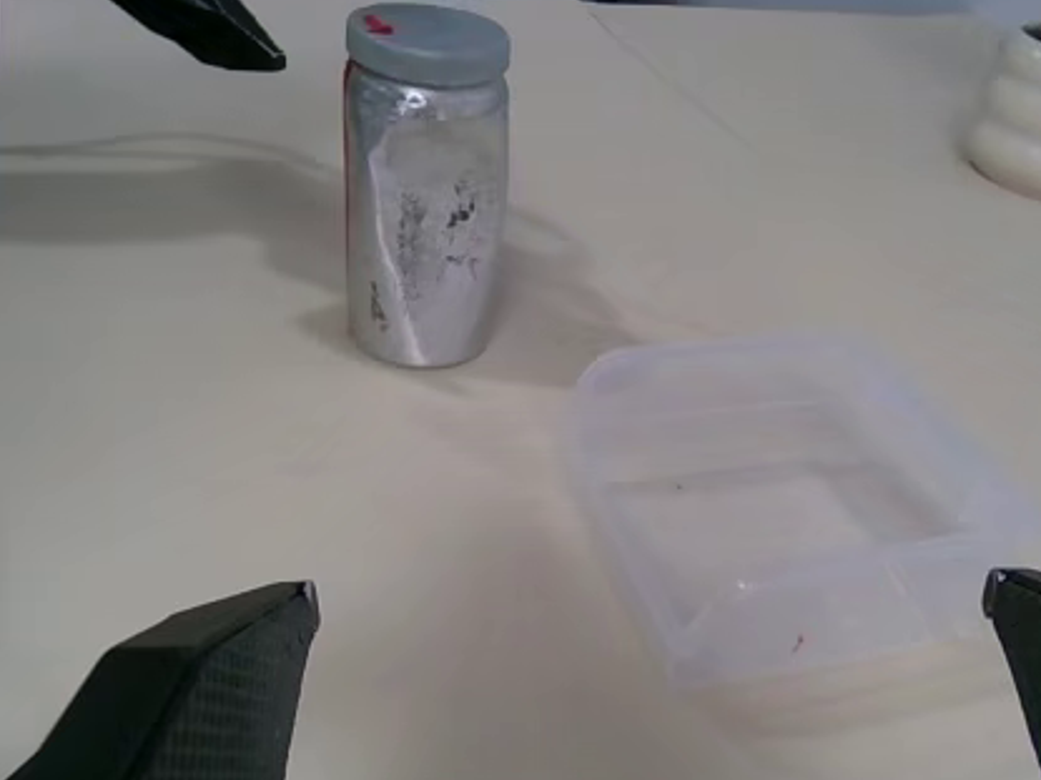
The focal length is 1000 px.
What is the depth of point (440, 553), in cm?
28.7
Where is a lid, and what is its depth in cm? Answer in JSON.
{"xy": [410, 43], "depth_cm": 29.8}
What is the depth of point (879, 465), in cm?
34.9
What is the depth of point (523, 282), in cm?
42.1
